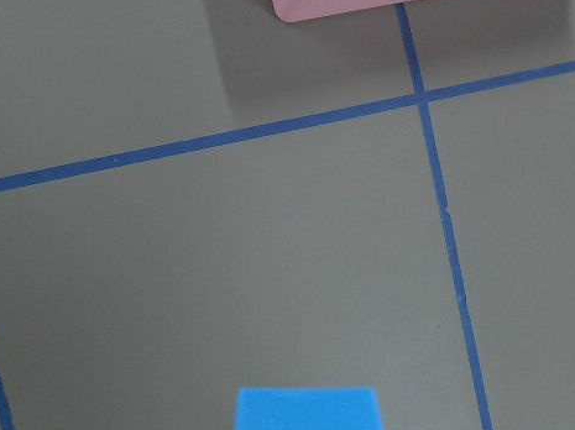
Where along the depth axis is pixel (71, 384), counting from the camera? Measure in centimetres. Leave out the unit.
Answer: 44.0
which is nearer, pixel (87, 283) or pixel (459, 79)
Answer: pixel (87, 283)
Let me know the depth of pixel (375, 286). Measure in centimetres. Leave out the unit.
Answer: 51.0
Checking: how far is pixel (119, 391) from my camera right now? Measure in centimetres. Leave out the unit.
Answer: 44.9
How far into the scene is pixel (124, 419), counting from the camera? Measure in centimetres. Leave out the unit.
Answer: 45.0
